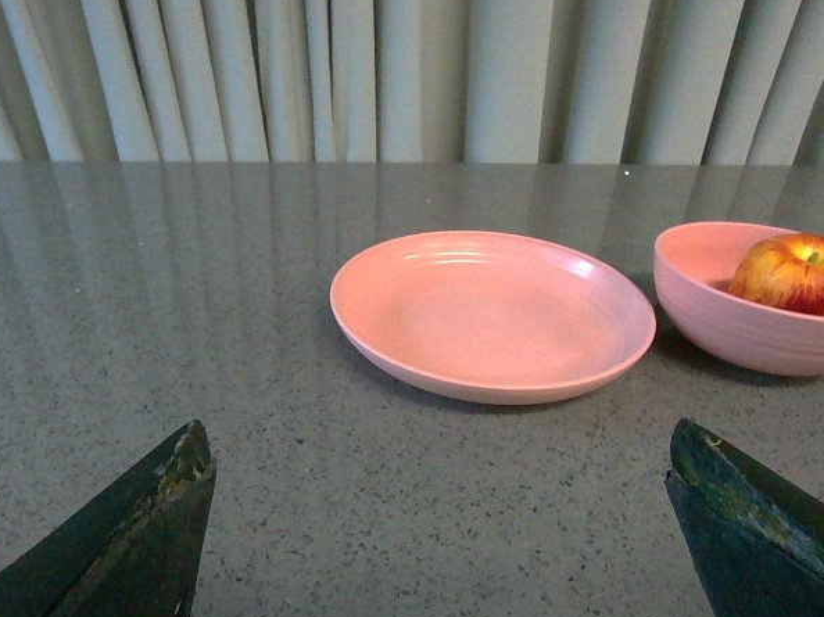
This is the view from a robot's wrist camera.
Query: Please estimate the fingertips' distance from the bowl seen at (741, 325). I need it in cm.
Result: 25.0
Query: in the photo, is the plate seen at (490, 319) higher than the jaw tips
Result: yes
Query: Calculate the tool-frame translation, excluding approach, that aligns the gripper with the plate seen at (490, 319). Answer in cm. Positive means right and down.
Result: (6.3, 11.4)
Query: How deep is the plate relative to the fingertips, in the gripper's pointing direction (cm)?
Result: 23.0
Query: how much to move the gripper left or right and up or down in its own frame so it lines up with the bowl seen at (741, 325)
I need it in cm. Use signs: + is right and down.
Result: (17.5, 7.6)
